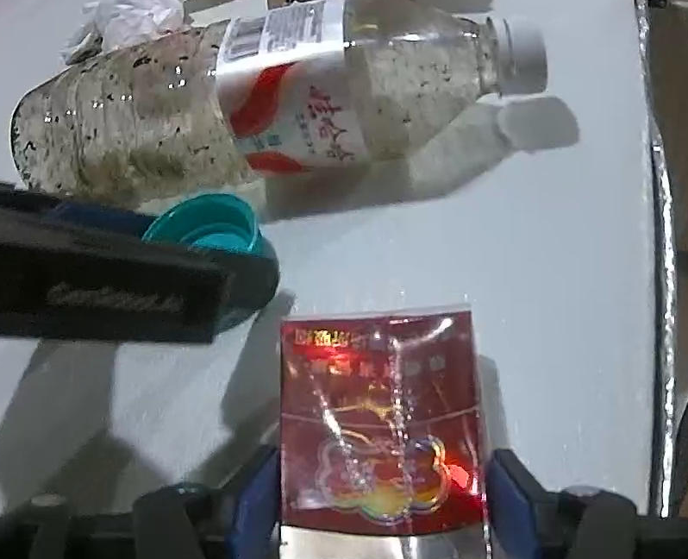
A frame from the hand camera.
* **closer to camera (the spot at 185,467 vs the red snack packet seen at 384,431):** red snack packet seen at 384,431
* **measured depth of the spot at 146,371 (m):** 0.223
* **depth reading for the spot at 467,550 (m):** 0.120
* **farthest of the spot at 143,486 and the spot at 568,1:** spot at 568,1
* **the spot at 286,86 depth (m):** 0.219
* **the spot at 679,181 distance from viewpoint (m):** 0.864
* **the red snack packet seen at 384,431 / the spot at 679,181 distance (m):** 0.901
